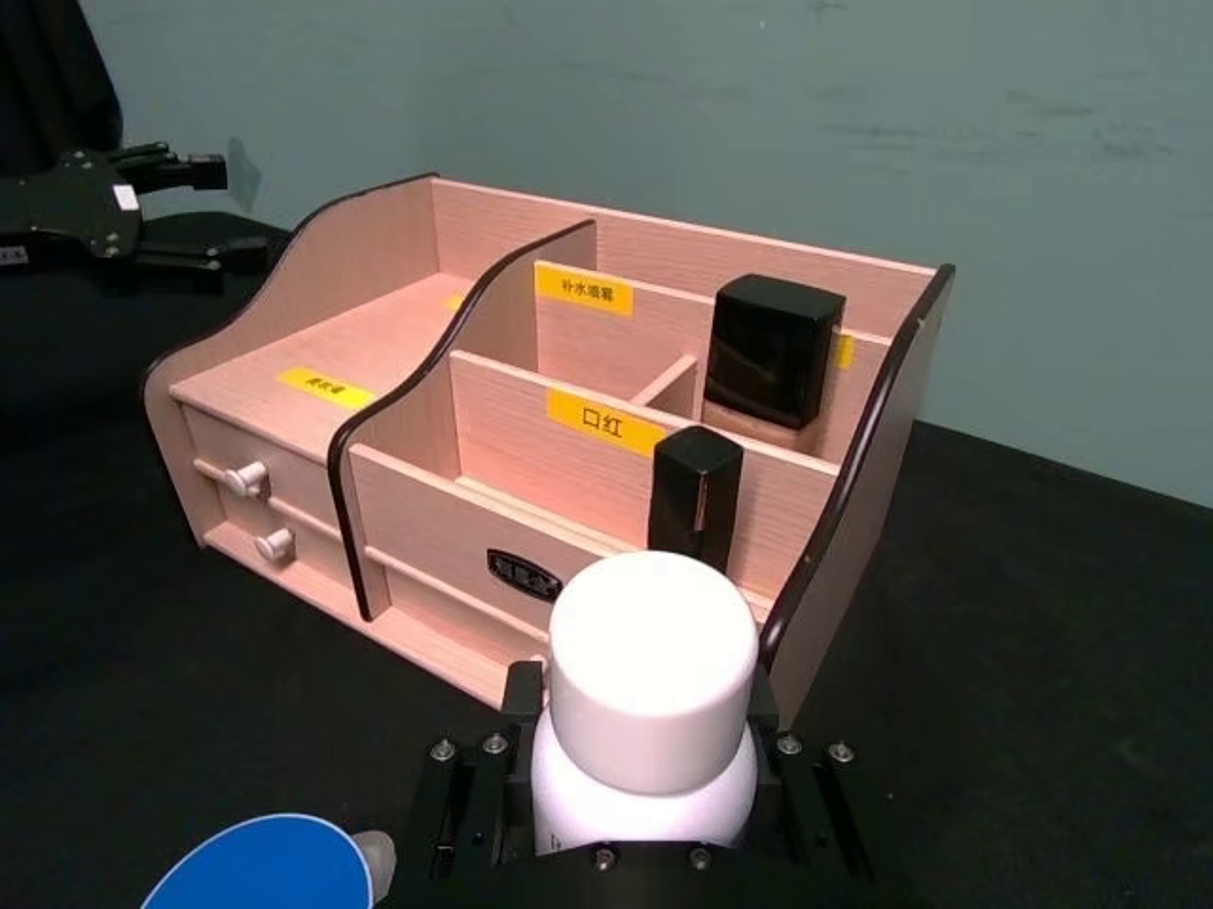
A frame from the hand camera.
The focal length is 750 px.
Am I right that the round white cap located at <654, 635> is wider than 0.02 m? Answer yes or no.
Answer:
yes
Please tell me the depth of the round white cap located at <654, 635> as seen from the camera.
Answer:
0.120 m
